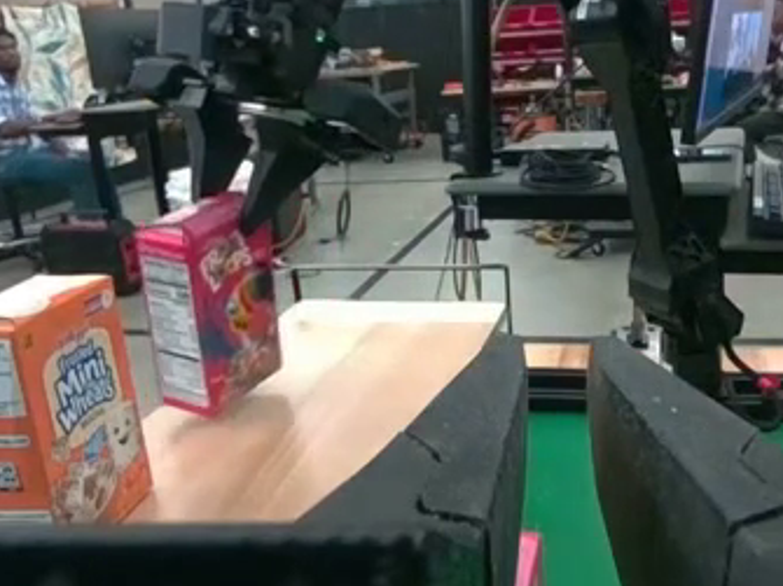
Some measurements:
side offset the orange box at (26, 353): 8 in left
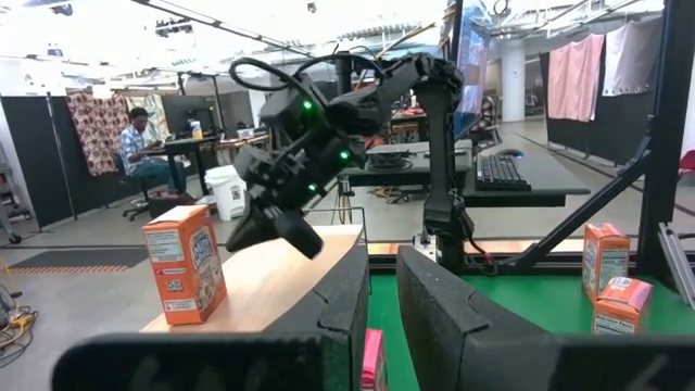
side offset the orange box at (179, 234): 8 in left
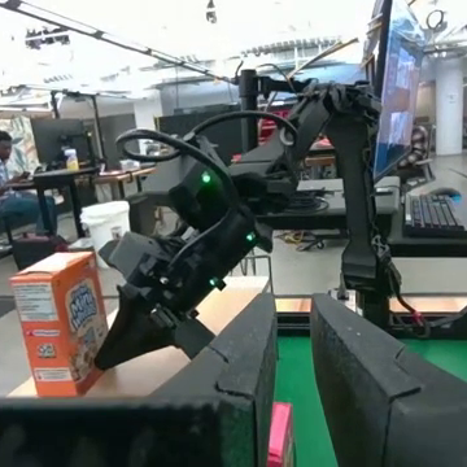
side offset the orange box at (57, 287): 7 in left
